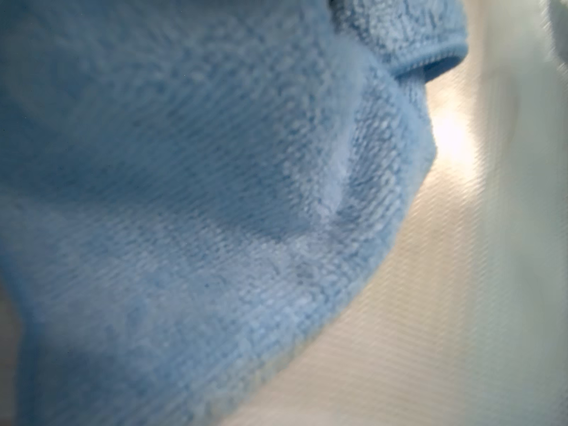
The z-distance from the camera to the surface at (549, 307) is eleven centimetres.
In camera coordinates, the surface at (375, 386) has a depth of nine centimetres.
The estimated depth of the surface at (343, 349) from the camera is nine centimetres.
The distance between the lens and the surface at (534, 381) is eleven centimetres.
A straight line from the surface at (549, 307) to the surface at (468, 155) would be eight centimetres long.
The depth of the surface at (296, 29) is seven centimetres.
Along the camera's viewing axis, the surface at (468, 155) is eleven centimetres out.
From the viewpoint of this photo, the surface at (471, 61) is twelve centimetres away.
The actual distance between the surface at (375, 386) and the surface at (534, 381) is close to eight centimetres.
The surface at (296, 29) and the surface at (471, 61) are eleven centimetres apart.
